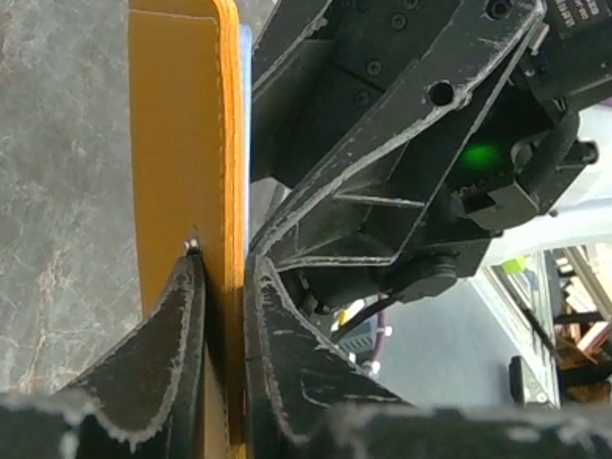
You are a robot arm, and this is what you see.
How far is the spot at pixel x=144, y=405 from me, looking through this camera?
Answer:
73 millimetres
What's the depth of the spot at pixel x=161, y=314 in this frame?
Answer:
105 millimetres
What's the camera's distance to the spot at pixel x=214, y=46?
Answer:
112 millimetres
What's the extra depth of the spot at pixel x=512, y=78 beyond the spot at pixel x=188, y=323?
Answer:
195 millimetres
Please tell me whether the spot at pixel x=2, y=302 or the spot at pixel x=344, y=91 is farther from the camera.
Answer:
the spot at pixel x=2, y=302
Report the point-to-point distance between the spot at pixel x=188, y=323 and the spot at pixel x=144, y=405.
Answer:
30 millimetres
